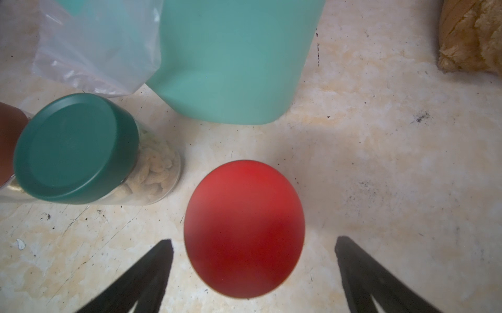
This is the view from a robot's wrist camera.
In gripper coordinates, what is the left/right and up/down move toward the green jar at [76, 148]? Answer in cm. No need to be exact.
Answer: Move the gripper 13 centimetres to the left and 3 centimetres up.
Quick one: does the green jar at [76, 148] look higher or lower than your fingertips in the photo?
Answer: In the photo, the green jar at [76, 148] appears higher than the fingertips.
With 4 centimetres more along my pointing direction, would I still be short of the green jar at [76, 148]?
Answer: Yep.
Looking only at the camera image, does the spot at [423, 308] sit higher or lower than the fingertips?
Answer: The spot at [423, 308] is lower in the camera image.
